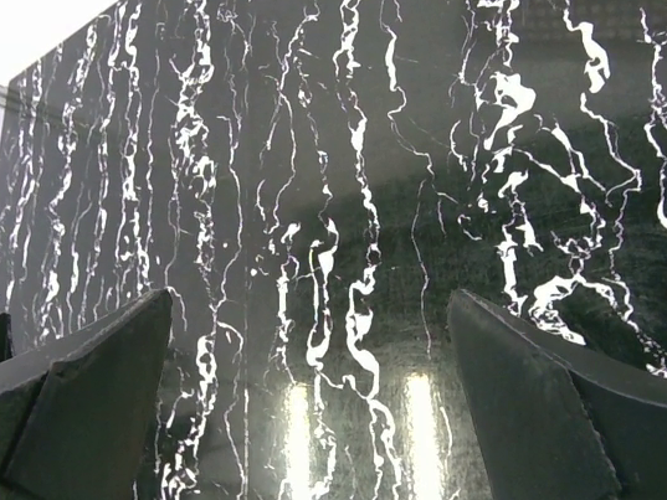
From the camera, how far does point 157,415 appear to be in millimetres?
483

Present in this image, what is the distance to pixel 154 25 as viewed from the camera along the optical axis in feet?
2.02

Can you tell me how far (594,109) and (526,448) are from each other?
0.927 ft

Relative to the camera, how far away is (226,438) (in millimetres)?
429

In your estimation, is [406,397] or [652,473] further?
[406,397]

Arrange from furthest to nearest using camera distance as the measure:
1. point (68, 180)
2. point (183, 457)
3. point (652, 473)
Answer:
point (68, 180) → point (183, 457) → point (652, 473)

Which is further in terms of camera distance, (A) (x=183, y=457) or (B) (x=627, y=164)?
(A) (x=183, y=457)

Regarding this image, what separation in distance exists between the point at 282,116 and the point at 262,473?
31.9 cm

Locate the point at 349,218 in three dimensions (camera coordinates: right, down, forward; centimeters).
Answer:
(1.3, -2.6, 40.0)

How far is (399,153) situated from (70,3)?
610mm

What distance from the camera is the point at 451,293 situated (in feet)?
1.12

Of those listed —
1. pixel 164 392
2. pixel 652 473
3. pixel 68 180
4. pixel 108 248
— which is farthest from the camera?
pixel 68 180

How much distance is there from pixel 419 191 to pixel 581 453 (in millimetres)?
303

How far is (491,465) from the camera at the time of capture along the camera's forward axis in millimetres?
119

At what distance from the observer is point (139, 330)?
0.395ft

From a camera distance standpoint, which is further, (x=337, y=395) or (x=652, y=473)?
(x=337, y=395)

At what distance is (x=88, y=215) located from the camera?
2.033ft

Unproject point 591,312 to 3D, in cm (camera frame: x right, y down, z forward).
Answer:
(15.4, 3.7, 29.5)

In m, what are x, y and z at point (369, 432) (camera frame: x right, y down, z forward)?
(0.026, 0.133, 0.358)

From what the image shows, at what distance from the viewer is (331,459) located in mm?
371

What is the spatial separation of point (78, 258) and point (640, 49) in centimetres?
62.1

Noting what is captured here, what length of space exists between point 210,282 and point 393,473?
0.798ft

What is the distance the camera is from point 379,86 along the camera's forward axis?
0.41 m
